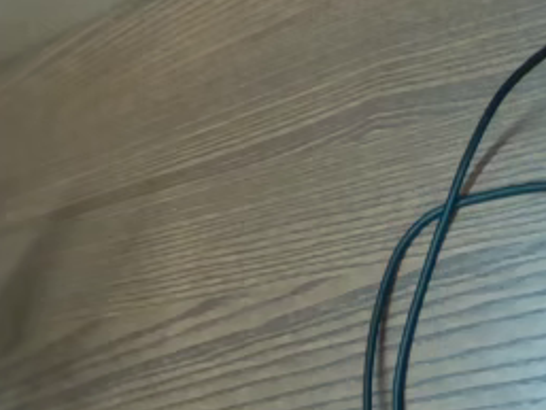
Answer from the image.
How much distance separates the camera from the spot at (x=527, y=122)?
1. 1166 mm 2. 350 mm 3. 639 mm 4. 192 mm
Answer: 2
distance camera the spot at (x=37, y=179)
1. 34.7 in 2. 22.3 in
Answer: 2
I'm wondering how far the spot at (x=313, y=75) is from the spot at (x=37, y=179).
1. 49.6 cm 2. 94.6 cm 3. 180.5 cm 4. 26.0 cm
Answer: 4
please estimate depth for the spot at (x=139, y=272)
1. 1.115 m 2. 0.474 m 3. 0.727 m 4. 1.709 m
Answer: 2
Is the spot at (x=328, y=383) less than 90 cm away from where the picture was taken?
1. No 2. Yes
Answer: 2
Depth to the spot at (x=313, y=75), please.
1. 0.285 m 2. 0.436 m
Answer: 2
